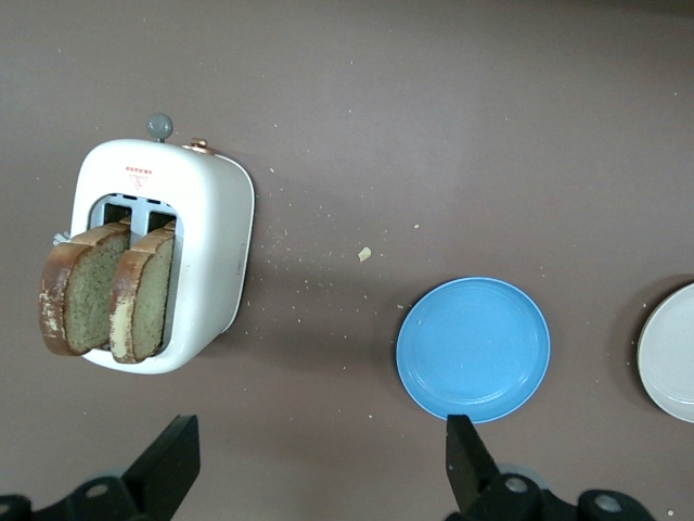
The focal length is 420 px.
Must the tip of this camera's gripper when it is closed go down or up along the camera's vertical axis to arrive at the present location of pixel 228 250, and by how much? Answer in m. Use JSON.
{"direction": "up", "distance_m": 0.078}

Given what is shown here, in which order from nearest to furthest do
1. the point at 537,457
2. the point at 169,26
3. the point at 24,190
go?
the point at 169,26, the point at 24,190, the point at 537,457

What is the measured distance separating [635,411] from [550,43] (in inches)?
19.55

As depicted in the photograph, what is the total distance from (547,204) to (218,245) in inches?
15.77

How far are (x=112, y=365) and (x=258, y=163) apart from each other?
279 millimetres

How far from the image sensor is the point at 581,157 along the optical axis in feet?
1.706

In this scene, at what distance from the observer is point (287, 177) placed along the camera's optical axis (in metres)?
0.527

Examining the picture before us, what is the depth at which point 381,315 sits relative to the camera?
1.818 feet

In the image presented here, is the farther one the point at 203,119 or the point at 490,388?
the point at 490,388

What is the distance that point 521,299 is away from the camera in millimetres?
531

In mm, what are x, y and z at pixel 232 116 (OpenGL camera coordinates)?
(-145, 183, -515)

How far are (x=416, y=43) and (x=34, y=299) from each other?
0.591m

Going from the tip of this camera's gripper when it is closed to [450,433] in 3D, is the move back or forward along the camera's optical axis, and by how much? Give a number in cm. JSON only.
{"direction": "back", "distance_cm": 2.2}

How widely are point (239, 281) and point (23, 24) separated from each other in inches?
15.69

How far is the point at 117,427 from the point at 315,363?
0.294 meters

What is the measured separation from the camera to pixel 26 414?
0.580 m

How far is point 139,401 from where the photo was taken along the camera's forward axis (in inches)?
22.67

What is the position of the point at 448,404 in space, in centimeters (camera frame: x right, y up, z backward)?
(13.1, -18.7, -56.4)

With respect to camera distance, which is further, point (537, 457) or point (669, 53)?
point (537, 457)

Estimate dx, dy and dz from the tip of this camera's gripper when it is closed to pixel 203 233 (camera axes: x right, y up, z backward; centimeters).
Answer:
(-12.4, 9.1, -21.9)

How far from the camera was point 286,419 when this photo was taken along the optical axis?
1.898 feet

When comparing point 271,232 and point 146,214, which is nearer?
point 146,214

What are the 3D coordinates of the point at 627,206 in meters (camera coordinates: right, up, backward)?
(0.351, 0.074, -0.529)

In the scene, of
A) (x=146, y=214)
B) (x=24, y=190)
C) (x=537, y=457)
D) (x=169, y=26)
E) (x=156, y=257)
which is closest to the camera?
(x=156, y=257)

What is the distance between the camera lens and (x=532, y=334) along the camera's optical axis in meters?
0.545

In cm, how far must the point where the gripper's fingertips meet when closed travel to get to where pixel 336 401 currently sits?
42.7

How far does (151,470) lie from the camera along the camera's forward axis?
115mm
